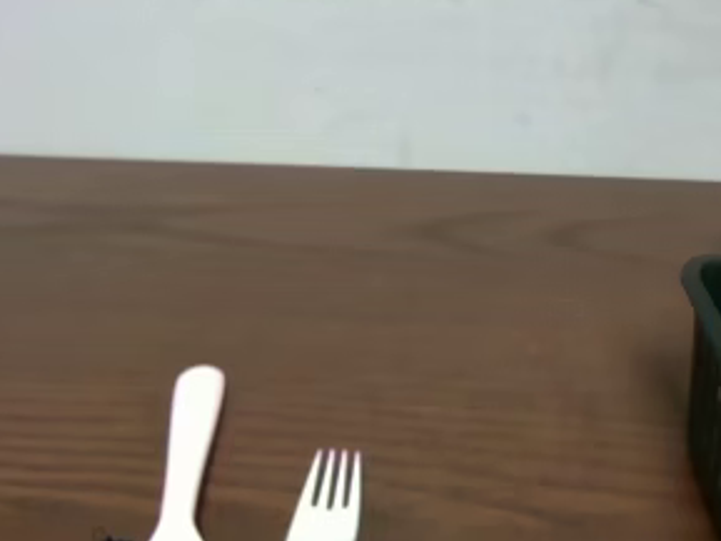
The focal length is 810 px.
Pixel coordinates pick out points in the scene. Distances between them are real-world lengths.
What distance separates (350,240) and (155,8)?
8.47 inches

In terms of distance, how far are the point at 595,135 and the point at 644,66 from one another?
0.203 feet

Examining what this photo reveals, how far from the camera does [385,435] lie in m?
0.36

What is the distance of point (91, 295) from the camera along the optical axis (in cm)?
48.5

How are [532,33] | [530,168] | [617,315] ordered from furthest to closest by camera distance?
1. [530,168]
2. [532,33]
3. [617,315]

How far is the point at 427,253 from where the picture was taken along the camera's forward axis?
1.663 feet

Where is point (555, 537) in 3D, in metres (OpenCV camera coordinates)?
(0.076, 0.104, 0.305)

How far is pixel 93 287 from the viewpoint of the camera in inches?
19.29

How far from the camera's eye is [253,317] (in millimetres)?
455

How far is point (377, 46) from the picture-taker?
580 millimetres

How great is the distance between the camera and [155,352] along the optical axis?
43.2 centimetres

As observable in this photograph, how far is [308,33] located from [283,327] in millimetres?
239

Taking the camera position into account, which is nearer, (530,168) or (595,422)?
(595,422)

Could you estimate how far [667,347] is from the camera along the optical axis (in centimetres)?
40.7

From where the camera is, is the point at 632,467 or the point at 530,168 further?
the point at 530,168

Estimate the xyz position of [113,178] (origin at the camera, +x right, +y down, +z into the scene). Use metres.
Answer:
(-0.171, -0.065, 0.623)

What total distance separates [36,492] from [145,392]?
2.68 inches

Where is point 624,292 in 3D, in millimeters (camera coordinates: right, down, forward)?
(155, 13, 456)

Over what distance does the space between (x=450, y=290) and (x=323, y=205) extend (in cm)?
14.2

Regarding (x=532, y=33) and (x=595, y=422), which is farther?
(x=532, y=33)

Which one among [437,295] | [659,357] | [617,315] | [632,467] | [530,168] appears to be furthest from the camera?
[530,168]

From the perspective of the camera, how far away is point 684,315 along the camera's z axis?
43.2 cm

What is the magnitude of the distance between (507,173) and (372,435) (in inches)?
12.07
